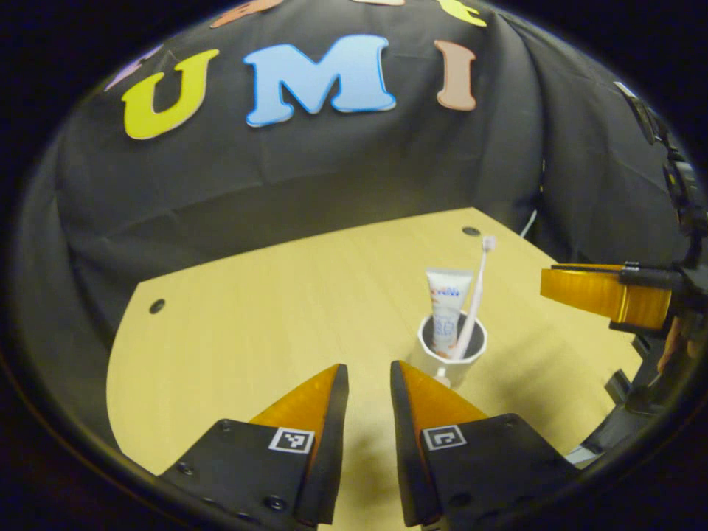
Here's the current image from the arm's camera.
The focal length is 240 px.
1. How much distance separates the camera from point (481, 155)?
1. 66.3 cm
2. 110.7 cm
1.
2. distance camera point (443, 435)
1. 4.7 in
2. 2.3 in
2.
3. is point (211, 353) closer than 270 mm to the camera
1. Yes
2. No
2.
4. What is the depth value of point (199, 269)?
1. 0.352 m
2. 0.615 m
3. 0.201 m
2.
